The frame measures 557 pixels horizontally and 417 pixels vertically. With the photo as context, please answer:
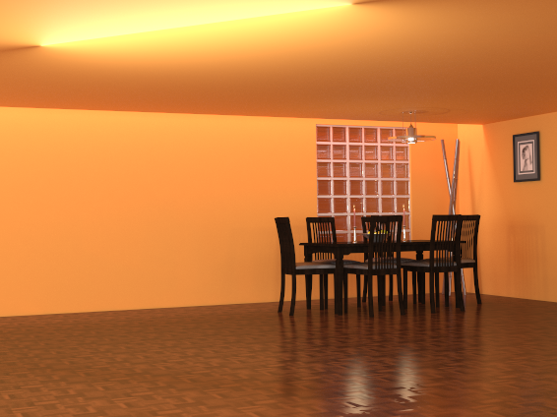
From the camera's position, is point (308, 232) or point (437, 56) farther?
point (308, 232)

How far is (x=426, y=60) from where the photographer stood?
5.23 metres

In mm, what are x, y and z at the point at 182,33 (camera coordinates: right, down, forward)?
(-483, -879, 4383)

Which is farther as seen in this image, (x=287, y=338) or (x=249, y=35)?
(x=287, y=338)

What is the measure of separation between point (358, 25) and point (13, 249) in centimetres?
426

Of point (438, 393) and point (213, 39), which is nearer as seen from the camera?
point (438, 393)

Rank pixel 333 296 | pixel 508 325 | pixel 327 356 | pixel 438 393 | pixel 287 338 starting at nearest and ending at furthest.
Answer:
pixel 438 393, pixel 327 356, pixel 287 338, pixel 508 325, pixel 333 296

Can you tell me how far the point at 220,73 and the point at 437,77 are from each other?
1.46m

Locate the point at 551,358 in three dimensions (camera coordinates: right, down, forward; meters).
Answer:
(1.47, 0.81, 4.73)

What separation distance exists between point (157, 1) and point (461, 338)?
119 inches

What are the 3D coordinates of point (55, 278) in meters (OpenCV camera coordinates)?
(-1.92, 0.61, 7.50)

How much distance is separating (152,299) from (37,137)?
5.73 feet

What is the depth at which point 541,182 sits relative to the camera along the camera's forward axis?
8062 millimetres

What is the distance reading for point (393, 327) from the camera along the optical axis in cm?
623

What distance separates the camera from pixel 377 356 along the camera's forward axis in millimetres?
4884

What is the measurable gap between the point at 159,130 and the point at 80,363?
3.49 meters

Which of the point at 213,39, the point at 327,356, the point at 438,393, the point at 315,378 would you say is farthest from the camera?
the point at 327,356

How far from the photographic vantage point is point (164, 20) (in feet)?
13.4

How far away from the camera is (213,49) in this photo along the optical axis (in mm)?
4795

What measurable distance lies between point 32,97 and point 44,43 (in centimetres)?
201

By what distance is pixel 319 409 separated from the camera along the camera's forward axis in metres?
3.53

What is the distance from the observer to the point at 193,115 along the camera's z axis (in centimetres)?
804

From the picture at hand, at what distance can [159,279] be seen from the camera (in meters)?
7.87
